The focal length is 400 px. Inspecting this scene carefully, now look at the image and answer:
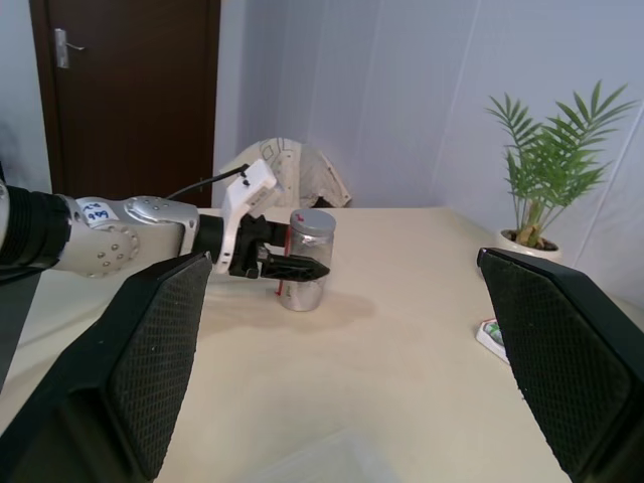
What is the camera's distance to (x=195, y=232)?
0.350 meters

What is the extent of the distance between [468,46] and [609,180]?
429mm

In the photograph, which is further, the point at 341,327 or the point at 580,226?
the point at 580,226

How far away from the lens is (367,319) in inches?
18.61

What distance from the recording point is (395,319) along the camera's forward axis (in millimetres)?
483

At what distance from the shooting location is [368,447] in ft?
0.994

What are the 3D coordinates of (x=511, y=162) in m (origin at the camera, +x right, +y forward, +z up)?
(0.300, 0.622, 0.117)

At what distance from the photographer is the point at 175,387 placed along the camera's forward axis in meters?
0.077

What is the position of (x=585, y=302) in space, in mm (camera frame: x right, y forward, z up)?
(46, 69, -11)

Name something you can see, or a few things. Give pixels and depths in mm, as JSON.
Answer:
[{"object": "jar", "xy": [313, 242], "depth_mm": 419}]

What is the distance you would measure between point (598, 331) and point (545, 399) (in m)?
0.020

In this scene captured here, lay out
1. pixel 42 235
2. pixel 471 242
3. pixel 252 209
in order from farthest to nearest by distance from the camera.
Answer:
1. pixel 471 242
2. pixel 252 209
3. pixel 42 235

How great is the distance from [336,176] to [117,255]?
112.1 cm

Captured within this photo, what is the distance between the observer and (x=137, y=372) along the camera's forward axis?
6.3 centimetres

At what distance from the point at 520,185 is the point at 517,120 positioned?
11.4cm

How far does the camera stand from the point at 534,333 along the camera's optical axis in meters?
0.079

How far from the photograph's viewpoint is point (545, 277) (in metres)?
0.077

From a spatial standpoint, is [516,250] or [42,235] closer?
[42,235]
